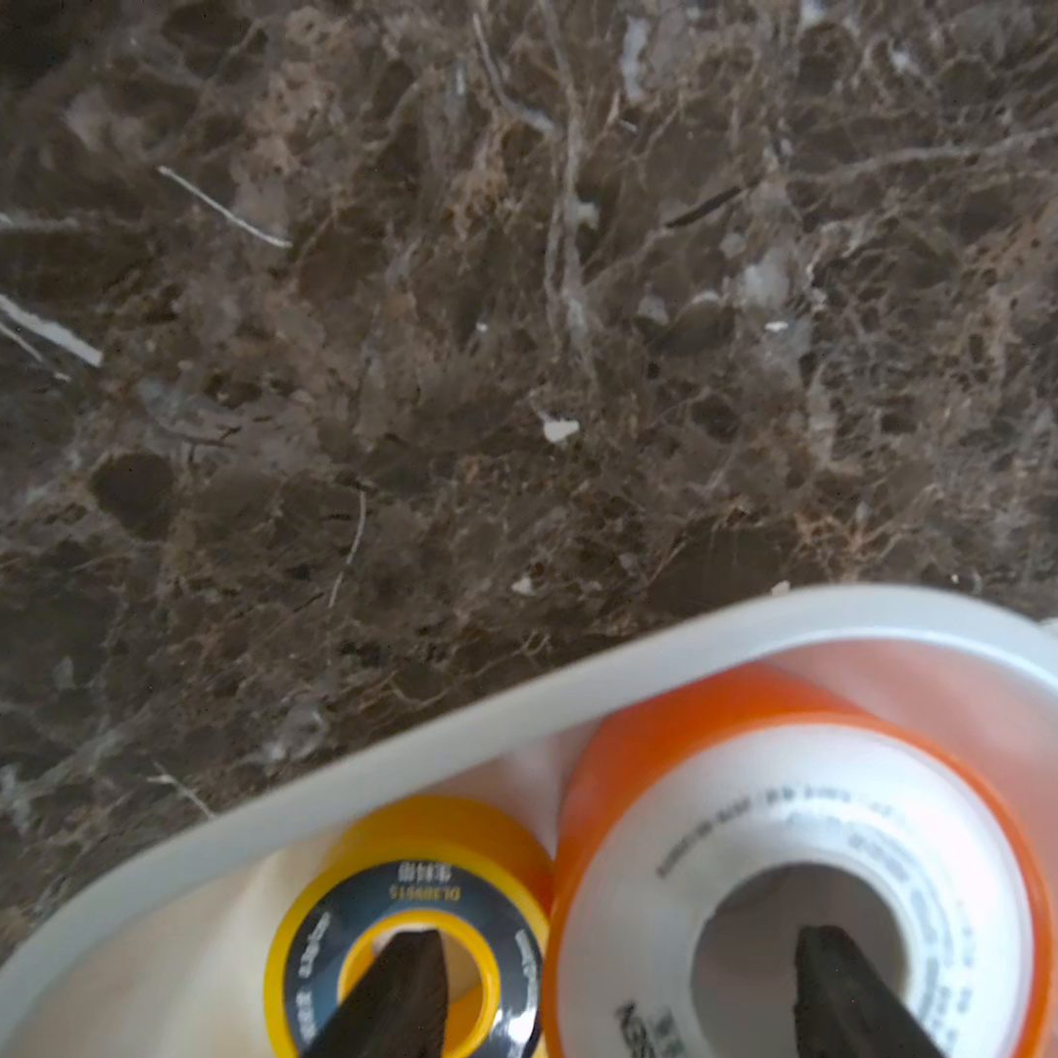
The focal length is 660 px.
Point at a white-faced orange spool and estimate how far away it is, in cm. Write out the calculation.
Position in the image: (763, 814)
Opposite edges: (553, 921), (1047, 916)
Size in the image = √((1047 - 553)² + (921 - 916)²) = 494 px
Actual size ≈ 6.9 cm
Depth = focal length × actual size / size in the image = 660 × 6.9 / 494 = 9.2 cm
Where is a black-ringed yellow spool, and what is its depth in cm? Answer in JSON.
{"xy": [437, 863], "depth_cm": 11.9}
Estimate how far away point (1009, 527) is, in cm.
14.4
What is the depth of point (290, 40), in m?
0.130
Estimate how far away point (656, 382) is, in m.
0.138
